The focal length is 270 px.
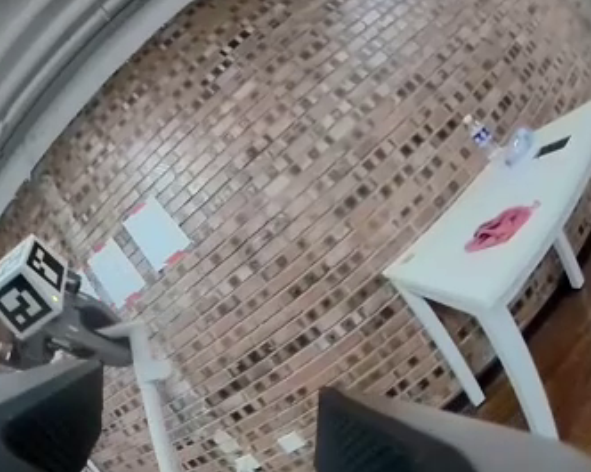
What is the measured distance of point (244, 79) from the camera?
1.107 m

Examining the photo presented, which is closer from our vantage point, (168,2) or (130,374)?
(130,374)

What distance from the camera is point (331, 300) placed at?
3.547ft

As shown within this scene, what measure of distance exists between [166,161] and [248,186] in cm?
39.7

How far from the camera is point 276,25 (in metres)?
1.127

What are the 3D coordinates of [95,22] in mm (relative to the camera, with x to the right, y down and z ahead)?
(-898, -1105, 870)

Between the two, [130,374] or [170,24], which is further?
[170,24]

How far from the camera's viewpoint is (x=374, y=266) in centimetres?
109.3

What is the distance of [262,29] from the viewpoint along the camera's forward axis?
112.4cm

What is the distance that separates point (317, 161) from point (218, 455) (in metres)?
1.396

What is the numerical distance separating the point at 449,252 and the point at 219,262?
0.810 metres

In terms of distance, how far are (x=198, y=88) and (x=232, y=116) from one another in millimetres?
235

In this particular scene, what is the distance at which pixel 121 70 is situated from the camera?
1086 mm

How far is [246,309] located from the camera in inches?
41.99

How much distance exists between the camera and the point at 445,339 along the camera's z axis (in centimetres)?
102.5

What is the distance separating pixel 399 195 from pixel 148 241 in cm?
107.4

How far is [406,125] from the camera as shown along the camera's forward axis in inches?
44.22

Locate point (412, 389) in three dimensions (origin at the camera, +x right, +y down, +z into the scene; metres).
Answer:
(0.520, 0.624, 1.077)

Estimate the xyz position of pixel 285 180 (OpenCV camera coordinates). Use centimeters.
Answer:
(-3.5, -22.2, 109.3)

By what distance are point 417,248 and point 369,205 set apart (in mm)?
241
